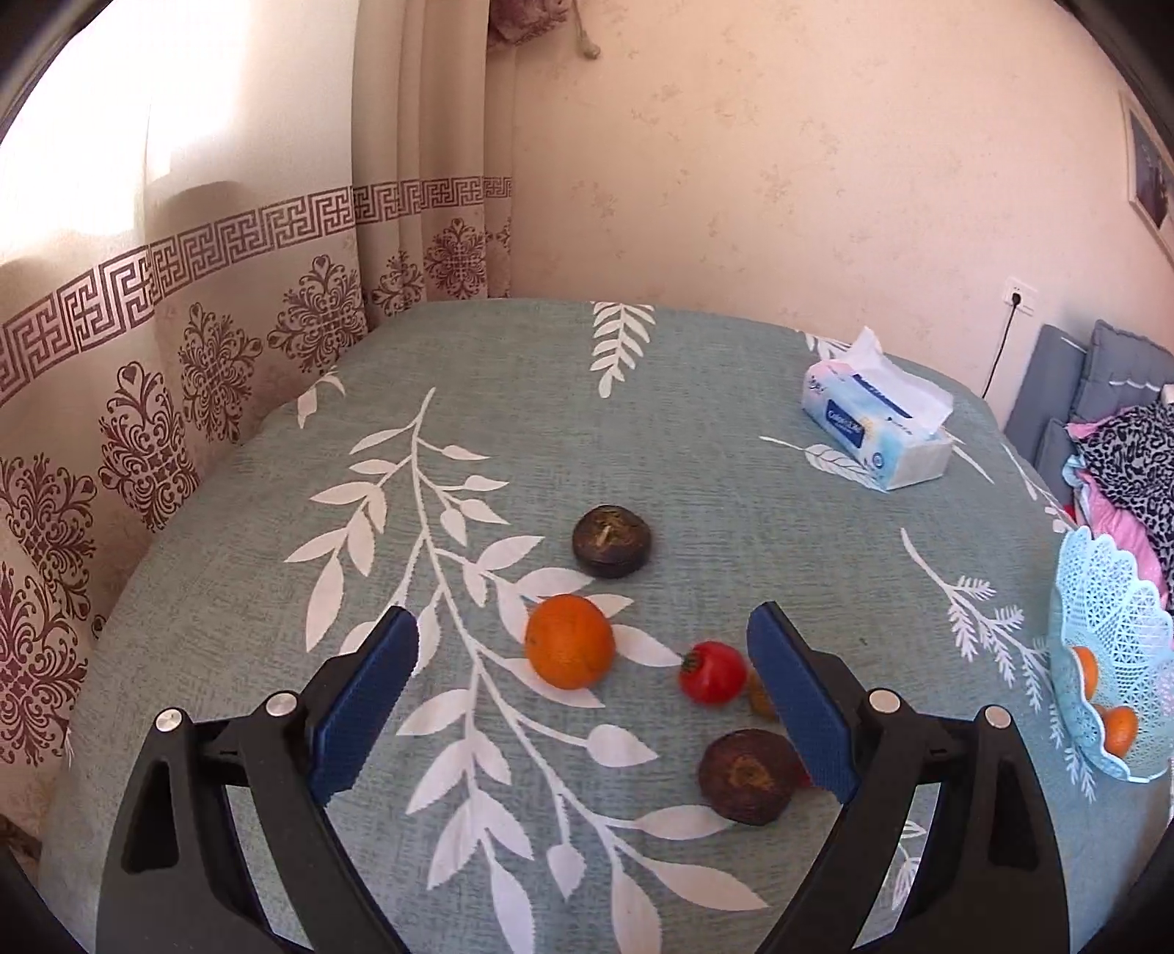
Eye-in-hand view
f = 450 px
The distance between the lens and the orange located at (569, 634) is 17 centimeters.
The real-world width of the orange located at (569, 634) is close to 3 centimeters.
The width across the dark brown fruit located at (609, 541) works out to 4 centimeters.
